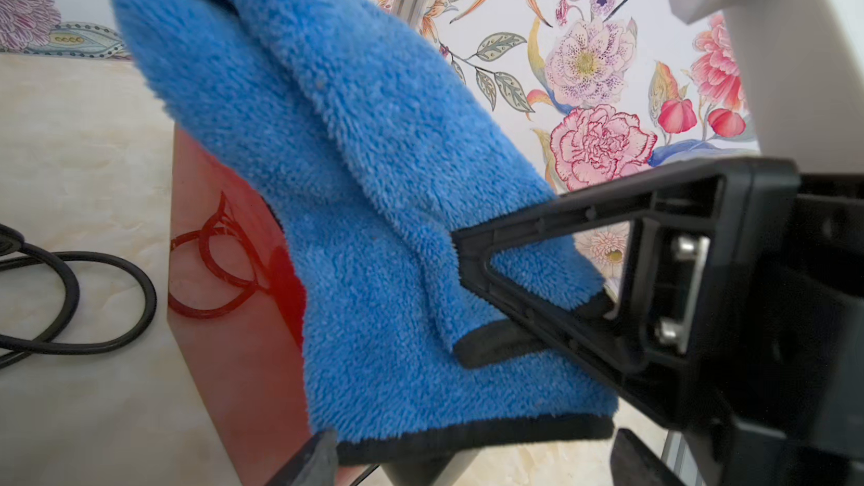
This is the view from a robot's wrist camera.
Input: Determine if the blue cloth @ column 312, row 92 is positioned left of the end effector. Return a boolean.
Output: True
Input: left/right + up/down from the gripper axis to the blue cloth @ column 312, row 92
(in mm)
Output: 41 millimetres to the left, then 82 millimetres up.
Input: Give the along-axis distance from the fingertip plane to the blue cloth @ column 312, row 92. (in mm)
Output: 34 millimetres.
